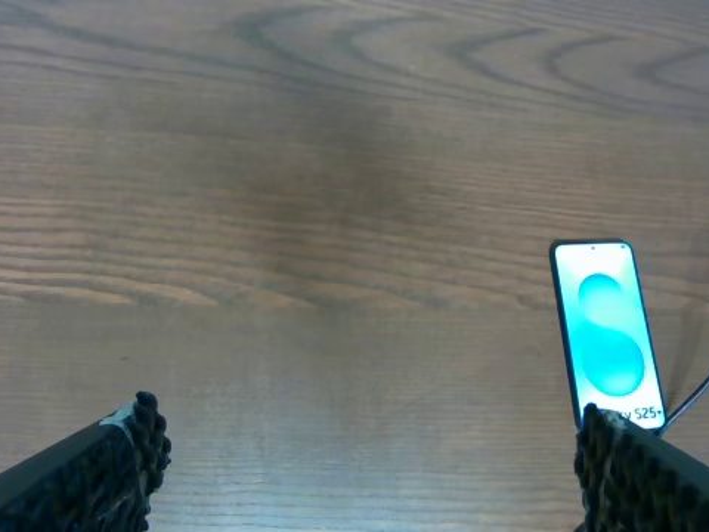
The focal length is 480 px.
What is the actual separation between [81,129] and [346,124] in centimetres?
21.5

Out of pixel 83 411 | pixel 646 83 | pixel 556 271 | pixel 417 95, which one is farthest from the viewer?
pixel 646 83

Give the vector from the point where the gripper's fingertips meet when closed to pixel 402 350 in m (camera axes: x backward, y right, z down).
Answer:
(-0.280, 0.034, 0.033)

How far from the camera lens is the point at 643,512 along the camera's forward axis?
3.14 inches

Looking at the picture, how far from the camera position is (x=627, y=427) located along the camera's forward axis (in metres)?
0.086

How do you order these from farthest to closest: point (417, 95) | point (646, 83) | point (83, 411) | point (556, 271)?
1. point (646, 83)
2. point (417, 95)
3. point (556, 271)
4. point (83, 411)

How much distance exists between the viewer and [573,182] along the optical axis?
16.94 inches

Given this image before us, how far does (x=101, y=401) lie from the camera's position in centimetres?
34.5

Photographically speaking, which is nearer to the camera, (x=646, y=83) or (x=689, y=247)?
(x=689, y=247)

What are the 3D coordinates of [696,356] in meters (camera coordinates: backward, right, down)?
(-0.398, 0.296, 0.078)

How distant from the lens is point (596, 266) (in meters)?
0.401

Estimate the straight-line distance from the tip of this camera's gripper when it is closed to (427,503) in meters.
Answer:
0.293

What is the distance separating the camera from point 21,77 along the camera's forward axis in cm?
40.3

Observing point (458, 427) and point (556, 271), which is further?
point (556, 271)

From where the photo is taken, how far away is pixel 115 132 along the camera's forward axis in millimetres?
398

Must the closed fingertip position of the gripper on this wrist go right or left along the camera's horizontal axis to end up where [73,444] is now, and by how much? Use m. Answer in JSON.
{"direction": "left", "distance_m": 0.049}

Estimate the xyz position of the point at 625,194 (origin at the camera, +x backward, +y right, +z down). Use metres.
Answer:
(-0.433, 0.252, -0.067)

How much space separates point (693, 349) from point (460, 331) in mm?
210

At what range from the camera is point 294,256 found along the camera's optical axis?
386 millimetres

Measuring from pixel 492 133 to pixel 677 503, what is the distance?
1.325ft

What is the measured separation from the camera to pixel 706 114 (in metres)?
0.467

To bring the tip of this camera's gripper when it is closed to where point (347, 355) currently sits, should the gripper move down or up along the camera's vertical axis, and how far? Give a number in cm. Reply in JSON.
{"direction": "down", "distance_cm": 3.5}

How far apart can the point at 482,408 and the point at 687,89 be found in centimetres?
39.4

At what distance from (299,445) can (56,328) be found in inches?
7.65

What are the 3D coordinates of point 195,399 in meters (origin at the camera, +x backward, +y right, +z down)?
(-0.351, -0.114, 0.096)

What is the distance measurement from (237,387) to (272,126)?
21.7cm
